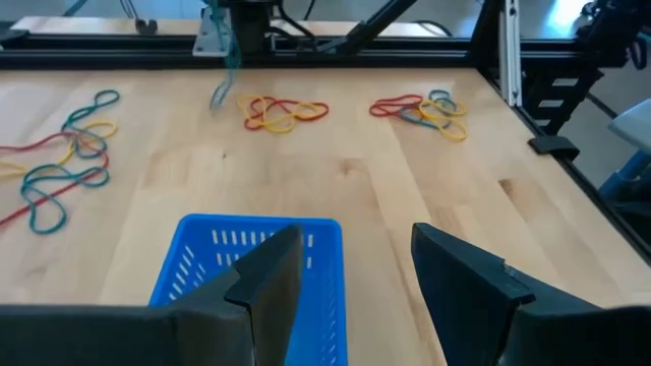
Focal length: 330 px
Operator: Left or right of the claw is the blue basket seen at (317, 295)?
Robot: left
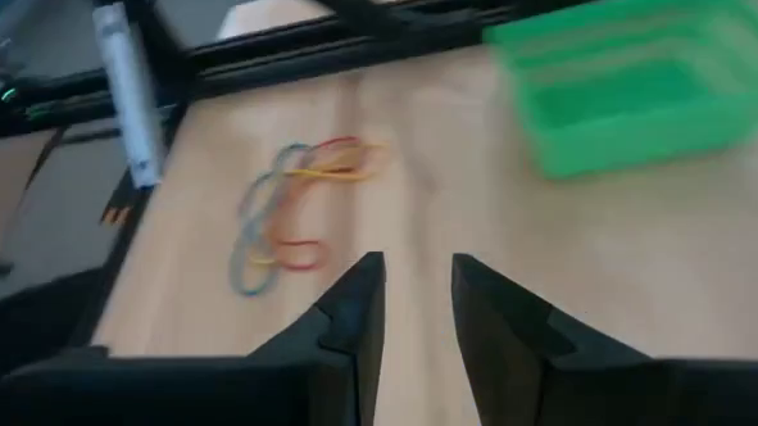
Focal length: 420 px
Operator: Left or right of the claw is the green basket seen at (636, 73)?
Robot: right
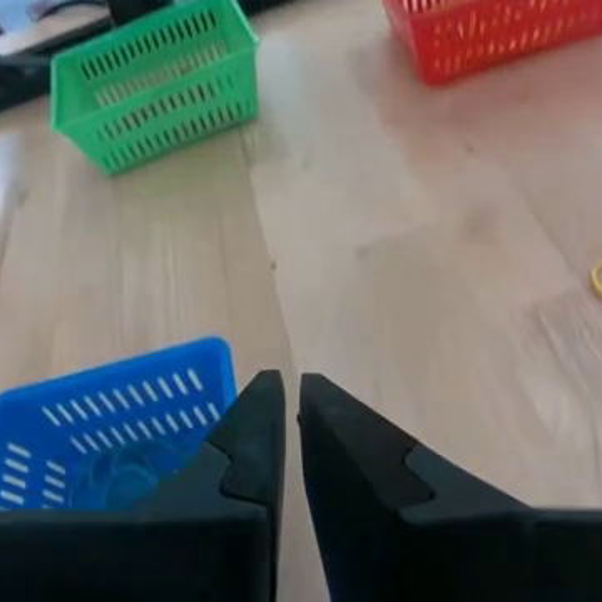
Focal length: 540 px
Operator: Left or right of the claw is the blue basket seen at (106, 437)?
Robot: left
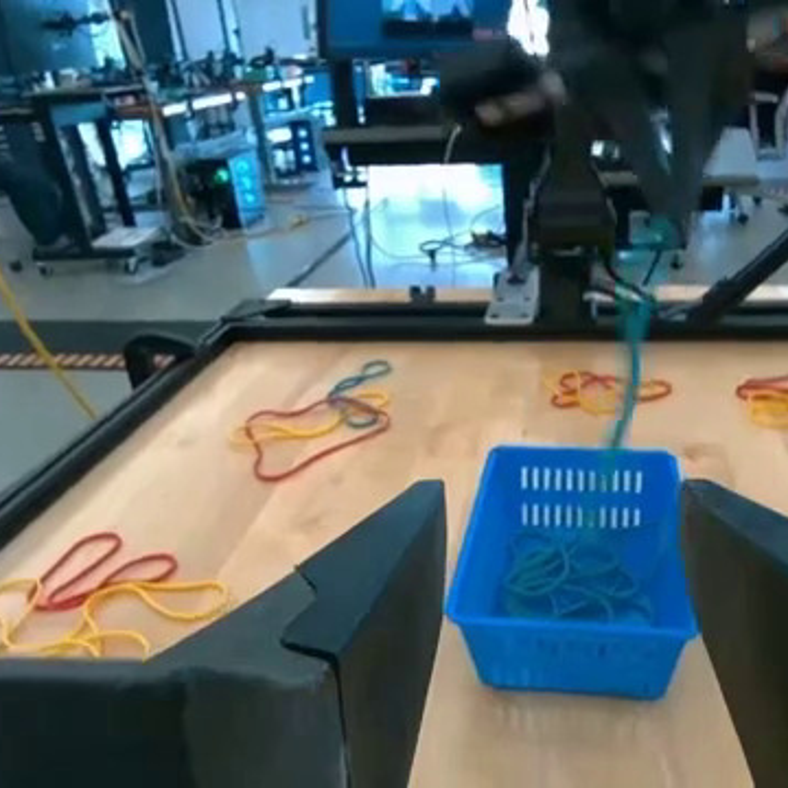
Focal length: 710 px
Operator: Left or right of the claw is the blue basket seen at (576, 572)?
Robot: right
